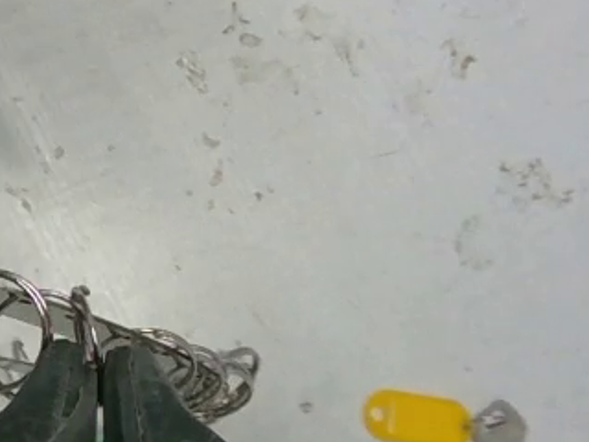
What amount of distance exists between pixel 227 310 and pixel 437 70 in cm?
16.1

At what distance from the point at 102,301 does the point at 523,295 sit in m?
0.195

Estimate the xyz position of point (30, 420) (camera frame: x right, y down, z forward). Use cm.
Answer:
(-3.3, 2.5, 9.5)

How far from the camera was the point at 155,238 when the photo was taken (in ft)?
1.126

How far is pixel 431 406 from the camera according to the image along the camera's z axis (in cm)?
36.6

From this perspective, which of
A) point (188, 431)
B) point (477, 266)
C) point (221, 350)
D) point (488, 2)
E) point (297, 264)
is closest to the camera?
point (188, 431)

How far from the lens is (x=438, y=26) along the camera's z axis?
421 mm

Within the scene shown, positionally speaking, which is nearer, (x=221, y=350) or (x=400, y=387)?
(x=221, y=350)

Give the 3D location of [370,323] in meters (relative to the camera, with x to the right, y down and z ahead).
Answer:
(0.032, 0.046, 0.368)

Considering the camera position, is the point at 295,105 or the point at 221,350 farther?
the point at 295,105

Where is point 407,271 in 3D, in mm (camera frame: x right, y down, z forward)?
(49, 23, 381)

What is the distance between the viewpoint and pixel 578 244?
0.415 metres

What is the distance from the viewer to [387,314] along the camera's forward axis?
1.220 feet

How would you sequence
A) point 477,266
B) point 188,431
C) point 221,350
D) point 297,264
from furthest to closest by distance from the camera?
point 477,266 → point 297,264 → point 221,350 → point 188,431

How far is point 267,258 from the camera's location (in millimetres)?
359

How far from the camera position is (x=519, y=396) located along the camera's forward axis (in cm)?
38.3

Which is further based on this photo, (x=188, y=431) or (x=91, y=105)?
(x=91, y=105)

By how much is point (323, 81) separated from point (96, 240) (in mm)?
133

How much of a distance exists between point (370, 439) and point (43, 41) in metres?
0.227

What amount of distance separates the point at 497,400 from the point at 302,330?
9.4 cm

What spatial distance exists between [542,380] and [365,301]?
89mm

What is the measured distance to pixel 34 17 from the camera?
35.0 centimetres

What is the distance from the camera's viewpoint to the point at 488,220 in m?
0.402
